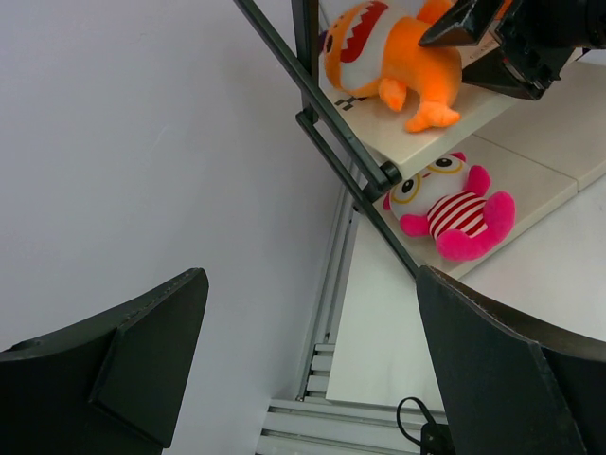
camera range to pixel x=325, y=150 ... 52.5 cm
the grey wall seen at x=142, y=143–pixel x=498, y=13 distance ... 35.4 cm
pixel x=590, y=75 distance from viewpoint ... 61.9 cm
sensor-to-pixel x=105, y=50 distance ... 37.1 cm
